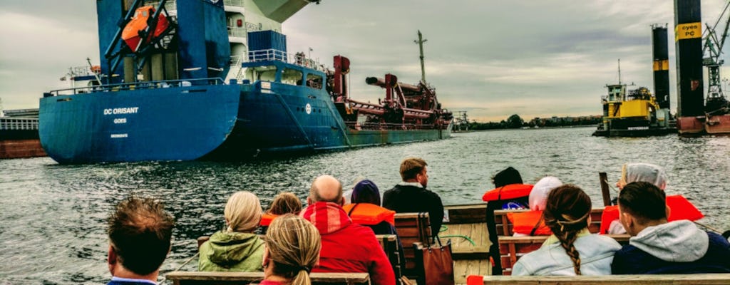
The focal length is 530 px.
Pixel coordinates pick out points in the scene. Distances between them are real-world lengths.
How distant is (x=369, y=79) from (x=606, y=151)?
22.2 metres

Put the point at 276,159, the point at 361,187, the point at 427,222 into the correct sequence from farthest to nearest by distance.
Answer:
the point at 276,159, the point at 427,222, the point at 361,187

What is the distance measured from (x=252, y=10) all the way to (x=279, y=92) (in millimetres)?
8443

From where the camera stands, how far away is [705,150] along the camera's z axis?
25328 mm

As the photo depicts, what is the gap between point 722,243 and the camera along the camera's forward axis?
2.26 metres

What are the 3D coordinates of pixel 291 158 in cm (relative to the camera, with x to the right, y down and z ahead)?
(-347, 76, 2505)

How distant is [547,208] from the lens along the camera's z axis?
2.38 metres

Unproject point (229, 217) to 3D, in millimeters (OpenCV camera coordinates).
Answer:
(-759, 420, 2947)

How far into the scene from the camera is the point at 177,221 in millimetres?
9922

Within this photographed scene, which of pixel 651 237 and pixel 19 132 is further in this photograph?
pixel 19 132

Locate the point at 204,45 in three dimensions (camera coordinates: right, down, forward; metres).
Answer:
(-7.84, -4.73, 25.84)

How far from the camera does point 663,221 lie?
7.83ft

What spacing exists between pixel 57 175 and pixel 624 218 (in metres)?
21.3

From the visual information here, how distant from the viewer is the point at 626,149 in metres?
30.0

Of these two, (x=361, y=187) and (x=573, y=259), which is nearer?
(x=573, y=259)

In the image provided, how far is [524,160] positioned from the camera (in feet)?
86.0

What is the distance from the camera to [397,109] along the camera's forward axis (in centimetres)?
4856

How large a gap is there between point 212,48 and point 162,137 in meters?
6.00

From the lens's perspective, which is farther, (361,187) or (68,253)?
(68,253)

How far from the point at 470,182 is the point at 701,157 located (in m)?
12.1

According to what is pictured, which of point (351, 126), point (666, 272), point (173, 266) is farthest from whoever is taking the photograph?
point (351, 126)

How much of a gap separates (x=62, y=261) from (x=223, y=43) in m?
21.8

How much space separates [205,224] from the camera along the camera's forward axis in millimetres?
9469
